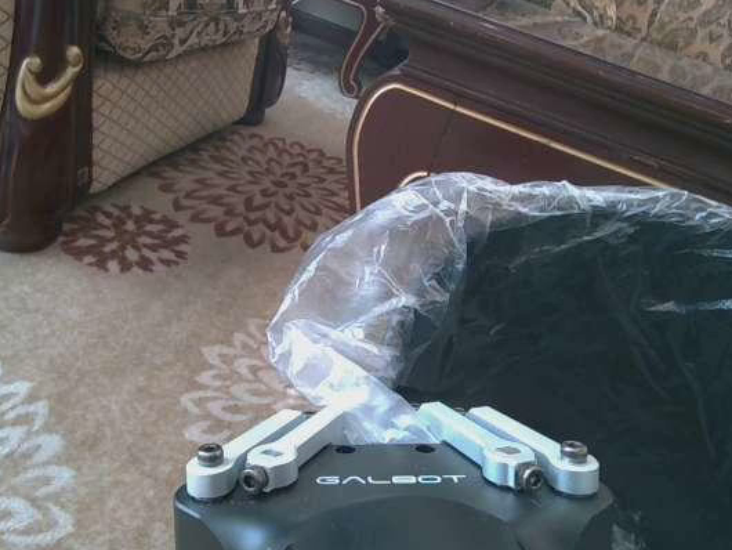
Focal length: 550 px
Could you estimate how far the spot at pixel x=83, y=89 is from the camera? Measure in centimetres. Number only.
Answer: 77.0
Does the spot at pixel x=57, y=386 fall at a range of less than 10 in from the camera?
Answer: no
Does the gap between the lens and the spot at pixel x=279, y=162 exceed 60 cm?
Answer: yes
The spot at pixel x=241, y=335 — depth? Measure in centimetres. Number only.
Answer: 82.0
